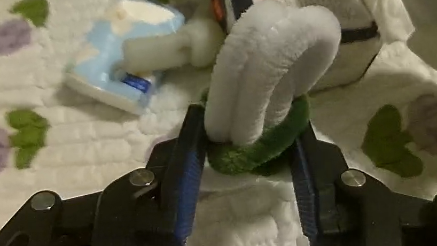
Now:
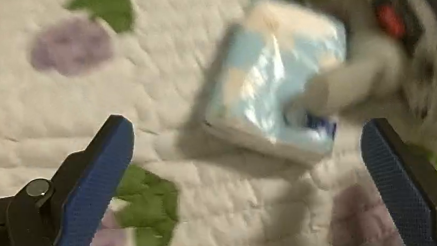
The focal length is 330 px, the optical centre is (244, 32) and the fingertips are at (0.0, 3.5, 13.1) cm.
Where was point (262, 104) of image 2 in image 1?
[95, 66]
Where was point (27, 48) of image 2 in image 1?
out of view
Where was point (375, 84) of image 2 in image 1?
[187, 55]
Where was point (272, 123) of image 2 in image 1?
[102, 79]
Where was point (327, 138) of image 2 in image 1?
[140, 92]
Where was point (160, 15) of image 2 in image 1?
[64, 15]
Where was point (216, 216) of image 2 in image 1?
[68, 144]
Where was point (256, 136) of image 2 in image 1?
[90, 87]
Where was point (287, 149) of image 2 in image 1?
[110, 97]
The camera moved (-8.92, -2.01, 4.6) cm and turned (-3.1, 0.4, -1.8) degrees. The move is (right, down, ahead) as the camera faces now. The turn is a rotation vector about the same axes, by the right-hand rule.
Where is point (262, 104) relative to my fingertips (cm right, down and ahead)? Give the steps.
Match in image 1: (95, 66)
Lens distortion: too large to triangulate
Estimated depth ~ 12.1 cm
Right of the camera = (x - centre x) * depth / focal length = (262 - 244) * 12.1 / 330 = 0.7 cm
Down from the camera = (y - centre y) * depth / focal length = (104 - 32) * 12.1 / 330 = 2.6 cm
From the fingertips = (right, down, depth) - fingertips = (0.7, 2.6, 12.1) - (0.0, 3.5, 13.1) = (0.7, -0.9, -1.0) cm
Is that point where the fingertips would close? maybe
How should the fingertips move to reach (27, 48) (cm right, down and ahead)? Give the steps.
Match in image 1: out of view, so can't triangulate
Estimated depth ~ 14.8 cm
Right of the camera ~ -11.6 cm
Down from the camera ~ 0.9 cm
From the fingertips = (right, down, depth) - fingertips = (-11.6, 0.9, 14.8) - (0.0, 3.5, 13.1) = (-11.6, -2.6, 1.7) cm
Is that point where the fingertips would close? no
